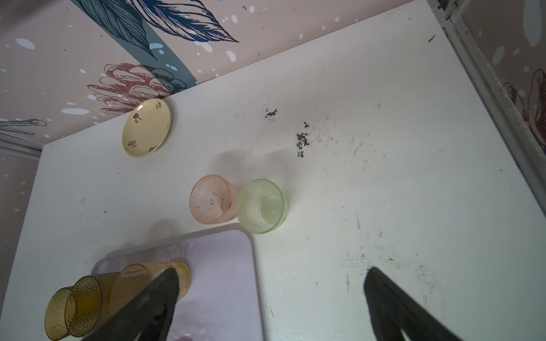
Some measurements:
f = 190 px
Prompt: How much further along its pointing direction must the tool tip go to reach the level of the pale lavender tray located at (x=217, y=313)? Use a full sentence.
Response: Counting only the direction the gripper points, the pale lavender tray located at (x=217, y=313) is ahead of the jaw tips by 12.7 cm.

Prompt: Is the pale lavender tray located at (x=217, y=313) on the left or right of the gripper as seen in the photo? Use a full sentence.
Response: From the hand's current position, the pale lavender tray located at (x=217, y=313) is to the left.

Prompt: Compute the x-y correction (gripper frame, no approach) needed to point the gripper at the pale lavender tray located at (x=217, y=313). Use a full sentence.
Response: In the tool frame, pointing the fingers straight at the pale lavender tray located at (x=217, y=313) calls for a shift of 9.5 cm to the left and 26.5 cm down.

